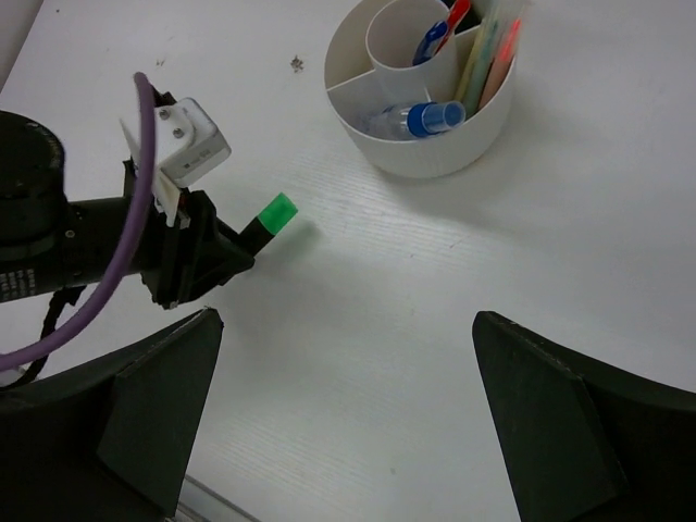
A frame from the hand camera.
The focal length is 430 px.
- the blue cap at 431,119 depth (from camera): 279 mm.
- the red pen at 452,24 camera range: 258 mm.
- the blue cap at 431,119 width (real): 19 mm.
